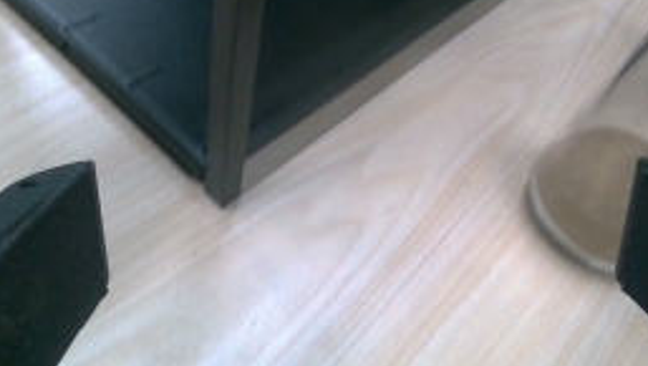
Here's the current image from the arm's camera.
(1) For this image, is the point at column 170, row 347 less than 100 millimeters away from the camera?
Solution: Nope
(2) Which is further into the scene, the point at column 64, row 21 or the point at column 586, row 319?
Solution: The point at column 64, row 21
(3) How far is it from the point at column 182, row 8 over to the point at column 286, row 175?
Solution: Around 107 millimeters
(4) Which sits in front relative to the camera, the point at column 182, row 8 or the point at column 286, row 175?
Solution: The point at column 286, row 175
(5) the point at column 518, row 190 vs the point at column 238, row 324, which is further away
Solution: The point at column 518, row 190
